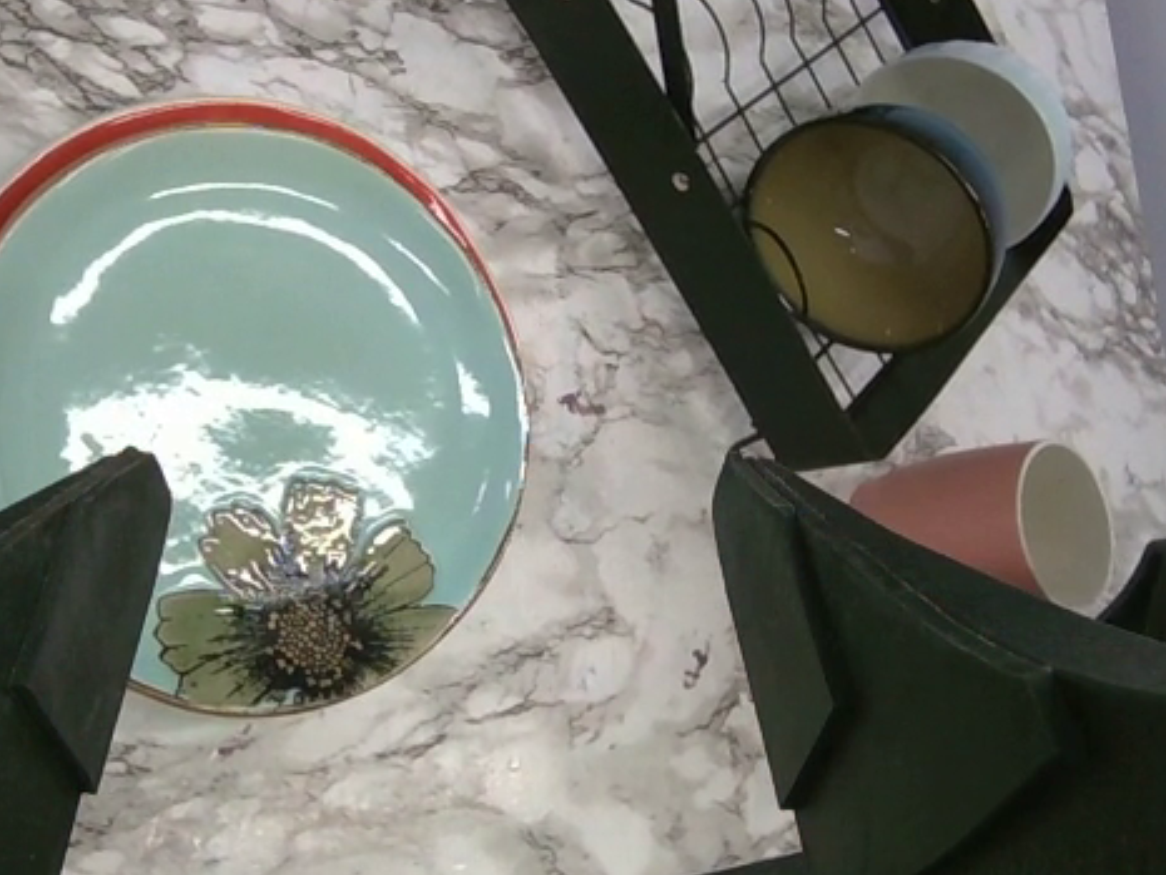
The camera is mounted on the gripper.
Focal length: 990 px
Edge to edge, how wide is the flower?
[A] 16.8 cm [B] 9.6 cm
[B]
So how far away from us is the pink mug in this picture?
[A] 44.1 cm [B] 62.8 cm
[A]
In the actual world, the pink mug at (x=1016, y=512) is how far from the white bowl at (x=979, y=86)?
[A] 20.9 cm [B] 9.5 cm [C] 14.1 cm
[A]
